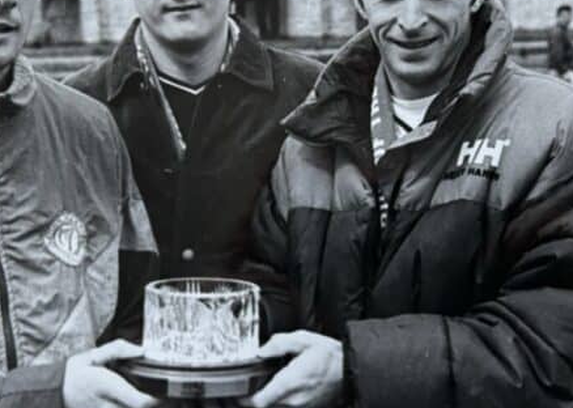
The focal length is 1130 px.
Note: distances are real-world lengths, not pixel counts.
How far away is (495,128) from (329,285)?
1.14ft

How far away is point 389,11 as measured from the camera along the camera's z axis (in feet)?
5.65

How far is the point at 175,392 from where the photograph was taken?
1.56 m

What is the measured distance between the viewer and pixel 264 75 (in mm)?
1802

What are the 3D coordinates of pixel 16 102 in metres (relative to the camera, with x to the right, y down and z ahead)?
(-0.40, -0.15, 1.70)

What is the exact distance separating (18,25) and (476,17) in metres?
0.69

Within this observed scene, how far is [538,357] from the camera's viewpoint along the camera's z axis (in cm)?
164

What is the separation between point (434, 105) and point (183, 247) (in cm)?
45

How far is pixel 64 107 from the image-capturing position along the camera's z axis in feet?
5.79

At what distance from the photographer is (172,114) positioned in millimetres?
1773

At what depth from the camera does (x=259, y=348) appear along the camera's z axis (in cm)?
166

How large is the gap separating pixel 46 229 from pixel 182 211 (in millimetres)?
209

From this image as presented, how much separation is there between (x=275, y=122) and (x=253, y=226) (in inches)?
6.7

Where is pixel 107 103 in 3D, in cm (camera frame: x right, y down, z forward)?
(-28, -16, 178)

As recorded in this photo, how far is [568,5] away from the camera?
193cm

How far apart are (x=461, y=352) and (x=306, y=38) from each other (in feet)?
1.85

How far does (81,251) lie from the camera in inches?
68.2

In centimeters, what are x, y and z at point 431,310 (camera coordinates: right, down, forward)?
(22, 16, 170)
